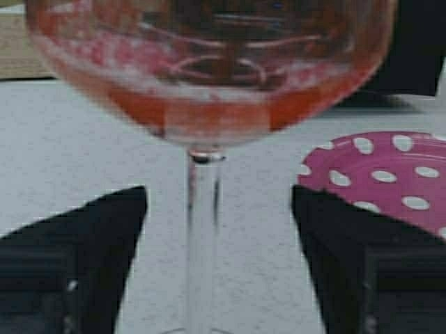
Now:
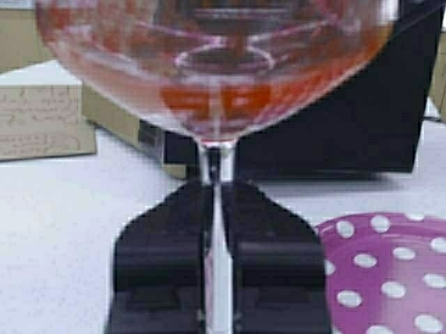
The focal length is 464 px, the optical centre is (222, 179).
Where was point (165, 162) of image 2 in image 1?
hidden
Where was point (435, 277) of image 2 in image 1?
out of view
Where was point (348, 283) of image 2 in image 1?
[366, 195]
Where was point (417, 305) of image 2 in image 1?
[444, 216]
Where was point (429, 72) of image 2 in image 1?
out of view
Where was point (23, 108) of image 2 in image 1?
[19, 35]
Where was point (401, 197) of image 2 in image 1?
[424, 121]
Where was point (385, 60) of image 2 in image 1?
out of view
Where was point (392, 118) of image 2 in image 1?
[418, 35]
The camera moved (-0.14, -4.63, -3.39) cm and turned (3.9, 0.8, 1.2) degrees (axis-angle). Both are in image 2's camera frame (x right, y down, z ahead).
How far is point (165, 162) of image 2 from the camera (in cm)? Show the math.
Match in image 1: hidden, so can't triangulate
Depth ~ 45.3 cm
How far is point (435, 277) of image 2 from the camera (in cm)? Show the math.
Match in image 1: out of view, so can't triangulate
Depth ~ 34.3 cm
